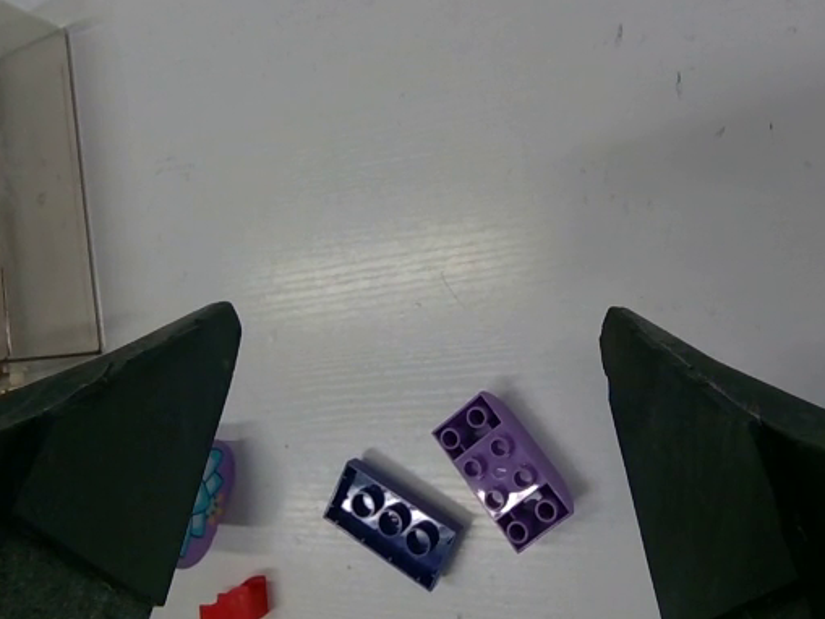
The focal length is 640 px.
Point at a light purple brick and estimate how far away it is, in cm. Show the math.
Position in the image: (503, 470)
Edge pixels: (462, 407), (550, 529)
Span in pixels = √((550 − 462)² + (529 − 407)²) = 150 px
Real span ≈ 6.4 cm
Depth = focal length × real span ÷ span in pixels = 640 × 6.4 ÷ 150 = 27.3 cm
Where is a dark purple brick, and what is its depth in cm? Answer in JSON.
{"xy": [394, 522], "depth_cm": 30.9}
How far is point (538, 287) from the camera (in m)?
0.303
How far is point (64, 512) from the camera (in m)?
0.085
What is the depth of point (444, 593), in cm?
30.5
